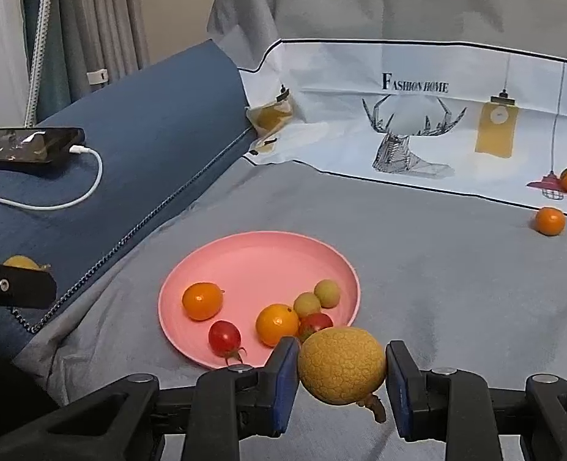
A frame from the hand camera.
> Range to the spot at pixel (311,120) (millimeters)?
Approximately 802 millimeters.
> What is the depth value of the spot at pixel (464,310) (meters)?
Approximately 0.425 meters.
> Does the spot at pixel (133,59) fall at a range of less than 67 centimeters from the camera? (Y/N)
N.
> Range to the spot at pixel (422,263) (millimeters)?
Approximately 495 millimeters.
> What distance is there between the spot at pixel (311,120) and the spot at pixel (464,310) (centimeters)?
Approximately 48.5 centimeters.
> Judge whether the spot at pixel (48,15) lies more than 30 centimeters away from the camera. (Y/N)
Y.
